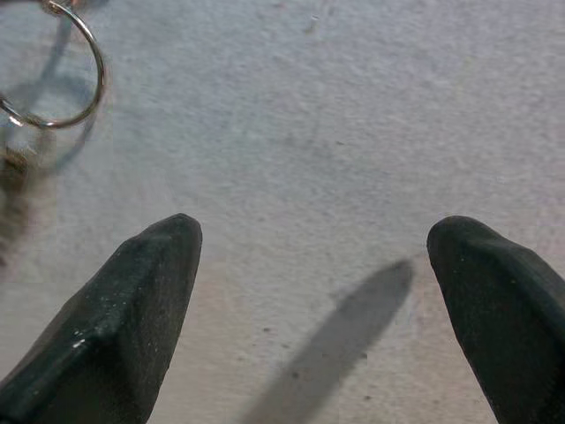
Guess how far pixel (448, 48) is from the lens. 10.4 cm
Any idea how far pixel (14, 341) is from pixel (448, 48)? 22.0 cm
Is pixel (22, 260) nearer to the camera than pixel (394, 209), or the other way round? pixel (394, 209)
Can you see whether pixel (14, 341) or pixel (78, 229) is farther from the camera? pixel (14, 341)
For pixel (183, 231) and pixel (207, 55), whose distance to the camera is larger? pixel (207, 55)
